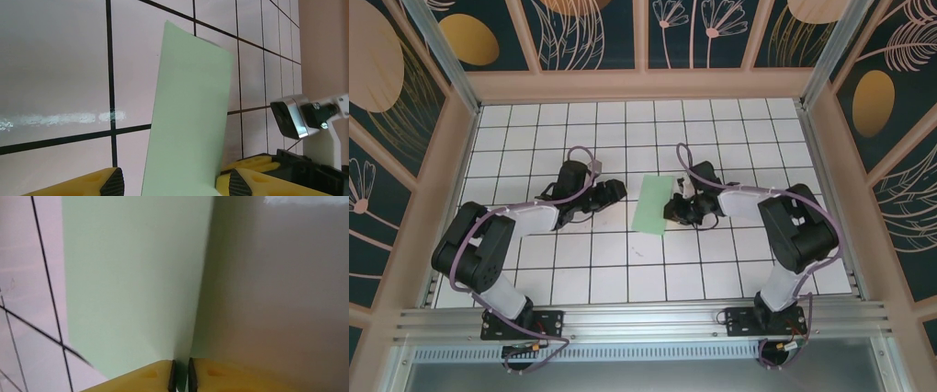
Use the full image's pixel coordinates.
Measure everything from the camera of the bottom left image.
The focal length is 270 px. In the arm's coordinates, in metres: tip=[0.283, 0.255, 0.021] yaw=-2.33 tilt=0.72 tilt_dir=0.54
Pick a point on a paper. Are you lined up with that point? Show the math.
Paper: at (135, 228)
Where the gripper would land, going straight down: (200, 359)
Offset right in the image ≈ -0.028 m
Offset up in the image ≈ 0.047 m
Image right, in the arm's axes = (cos(yaw), sin(yaw)) = (cos(-2.33), sin(-2.33)) = (-0.688, -0.725)
Image up, in the arm's axes = (-sin(yaw), cos(yaw)) = (0.725, -0.688)
Move = offset right * image right + offset up * image up = -0.028 * (-0.688, -0.725) + 0.047 * (0.725, -0.688) = (0.053, -0.012) m
Target = tip + move = (0.283, 0.255) + (0.053, -0.012) = (0.336, 0.243) m
Distance to move = sqrt(0.053^2 + (-0.012)^2) = 0.054 m
Lined up (within 0.02 m)? 0.054 >= 0.02, so no
